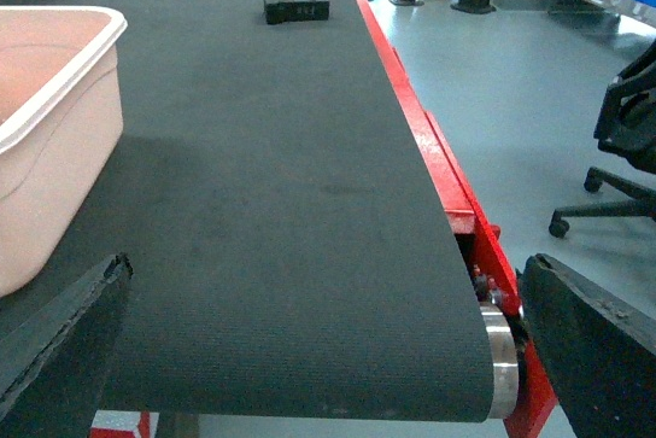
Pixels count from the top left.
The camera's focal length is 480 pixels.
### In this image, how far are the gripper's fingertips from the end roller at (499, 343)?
About 314 mm.

